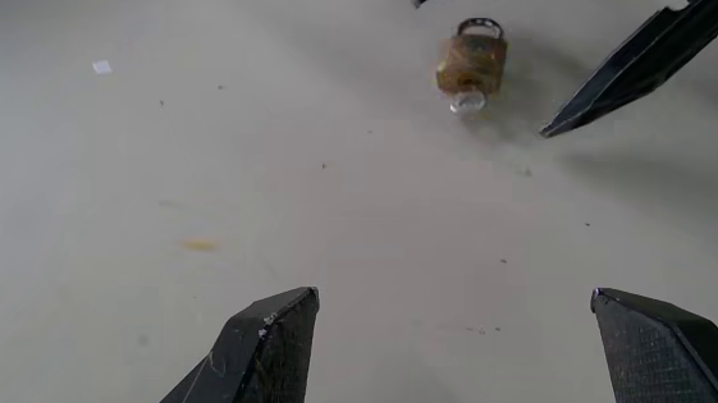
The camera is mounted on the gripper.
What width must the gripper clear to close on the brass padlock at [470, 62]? Around 2.5 cm
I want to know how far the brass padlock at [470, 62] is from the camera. Around 19.2 cm
